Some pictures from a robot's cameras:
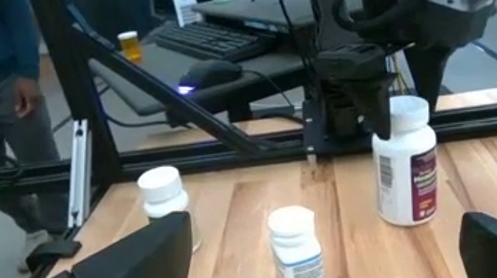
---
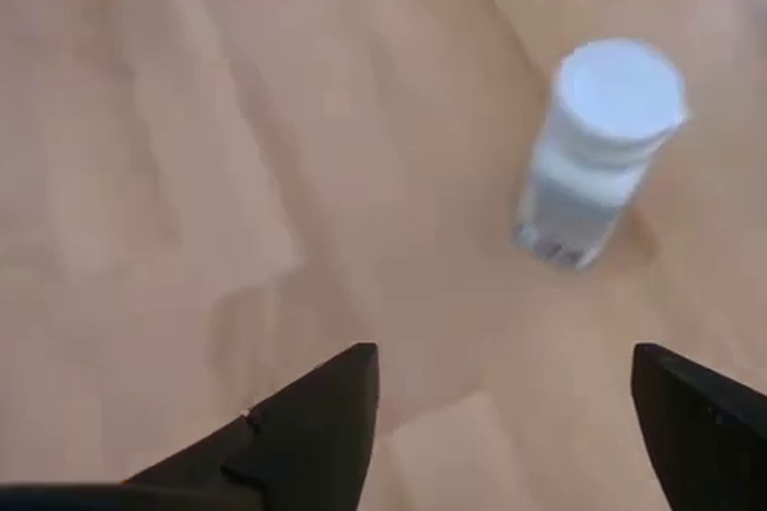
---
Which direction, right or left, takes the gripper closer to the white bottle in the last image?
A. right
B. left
A.
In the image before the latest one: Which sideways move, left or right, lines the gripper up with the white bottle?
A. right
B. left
A.
